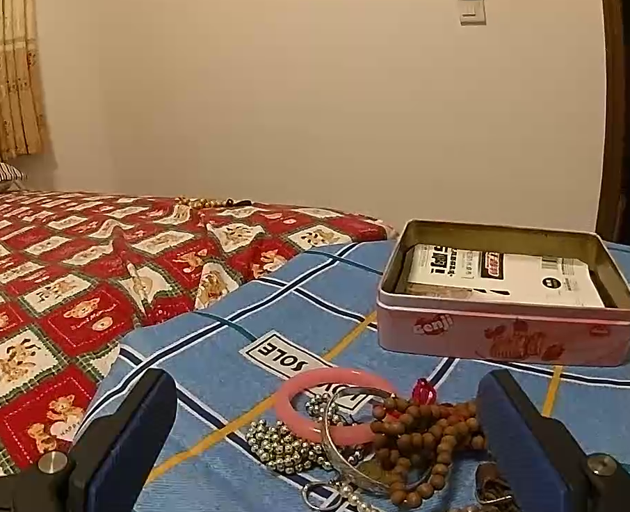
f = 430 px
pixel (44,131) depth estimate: 183.6 centimeters
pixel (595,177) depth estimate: 115.3 centimeters
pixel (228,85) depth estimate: 168.3 centimeters
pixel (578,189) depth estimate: 119.8 centimeters
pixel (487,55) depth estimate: 118.9 centimeters
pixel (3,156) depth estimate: 163.4 centimeters
